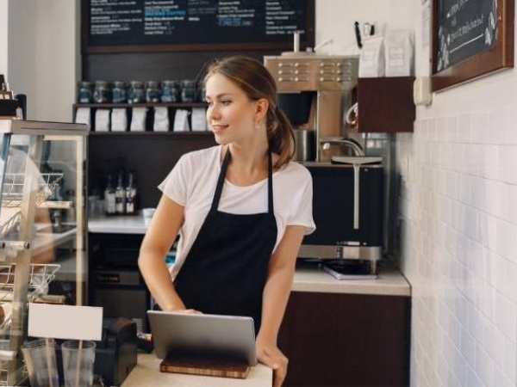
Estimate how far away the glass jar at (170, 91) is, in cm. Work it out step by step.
Edge pixels: (169, 80), (169, 102)
Real size ≈ 13.9 cm
Apparent size = 102 - 80 = 22 px
Focal length ≈ 720 px
Depth = focal length * real size / apparent size = 720 * 13.9 / 22 = 454.9 cm
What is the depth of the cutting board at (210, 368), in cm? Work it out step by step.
Edge pixels: (160, 363), (249, 371)
Real size ≈ 20.8 cm
Apparent size = sqrt((249 - 160)^2 + (371 - 363)^2) = 89 px
Depth = focal length * real size / apparent size = 720 * 20.8 / 89 = 168.3 cm
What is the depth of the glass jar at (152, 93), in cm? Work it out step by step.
Edge pixels: (153, 80), (153, 102)
Real size ≈ 13.8 cm
Apparent size = 102 - 80 = 22 px
Depth = focal length * real size / apparent size = 720 * 13.8 / 22 = 451.6 cm
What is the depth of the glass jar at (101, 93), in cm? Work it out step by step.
Edge pixels: (102, 80), (102, 103)
Real size ≈ 14.5 cm
Apparent size = 103 - 80 = 23 px
Depth = focal length * real size / apparent size = 720 * 14.5 / 23 = 453.9 cm
